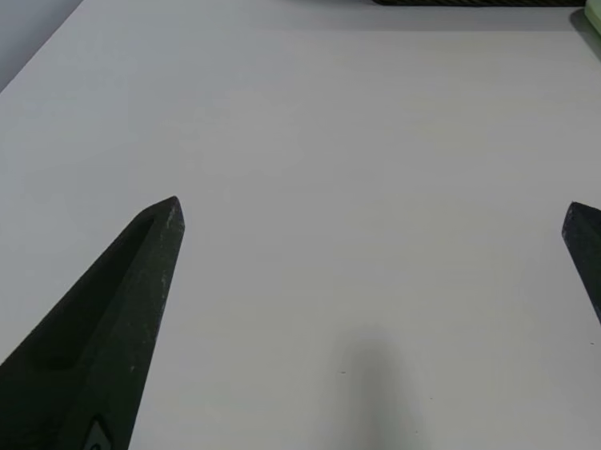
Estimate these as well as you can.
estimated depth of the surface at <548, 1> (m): 0.423
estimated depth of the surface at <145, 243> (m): 0.102
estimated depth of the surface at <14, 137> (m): 0.316
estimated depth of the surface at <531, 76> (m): 0.343
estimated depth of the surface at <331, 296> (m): 0.218
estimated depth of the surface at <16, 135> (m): 0.316
